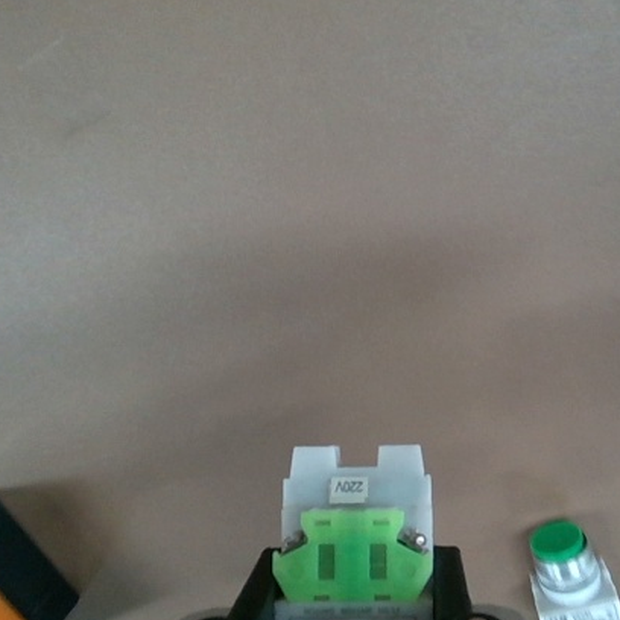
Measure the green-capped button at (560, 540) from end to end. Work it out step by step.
Real size ~ 2.4 cm
Edges: (531, 540), (584, 540)
Size in pixels = 584 - 531 = 53 px
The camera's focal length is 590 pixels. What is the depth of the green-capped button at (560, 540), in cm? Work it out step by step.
Depth = focal length * real size / size in pixels = 590 * 2.4 / 53 = 26.7 cm
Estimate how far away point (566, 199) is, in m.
0.23
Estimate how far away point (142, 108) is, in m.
0.23
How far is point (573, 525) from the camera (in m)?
0.27
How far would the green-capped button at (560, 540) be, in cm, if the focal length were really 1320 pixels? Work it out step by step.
Depth = focal length * real size / size in pixels = 1320 * 2.4 / 53 = 59.8 cm
